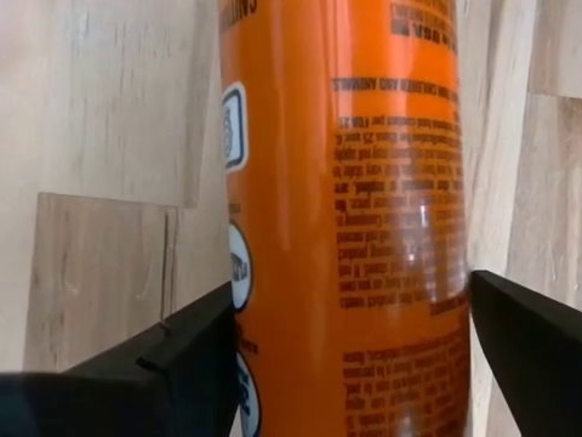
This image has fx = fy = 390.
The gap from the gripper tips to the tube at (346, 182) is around 4.6 cm.
